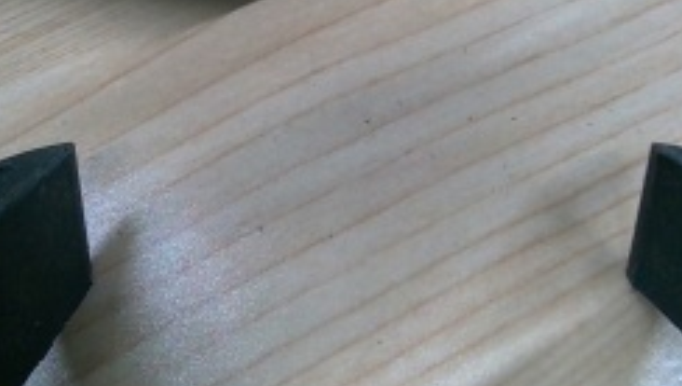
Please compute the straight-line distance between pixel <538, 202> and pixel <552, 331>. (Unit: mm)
33 millimetres
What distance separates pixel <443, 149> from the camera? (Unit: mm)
149 millimetres from the camera.
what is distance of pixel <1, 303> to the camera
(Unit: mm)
Depth: 71 millimetres.
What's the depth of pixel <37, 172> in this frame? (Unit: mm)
Depth: 80 millimetres.
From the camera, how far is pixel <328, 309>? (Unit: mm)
Approximately 120 millimetres.
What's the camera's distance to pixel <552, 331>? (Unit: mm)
Roughly 128 millimetres from the viewpoint.
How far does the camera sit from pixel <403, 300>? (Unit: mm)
I'd estimate 123 millimetres.
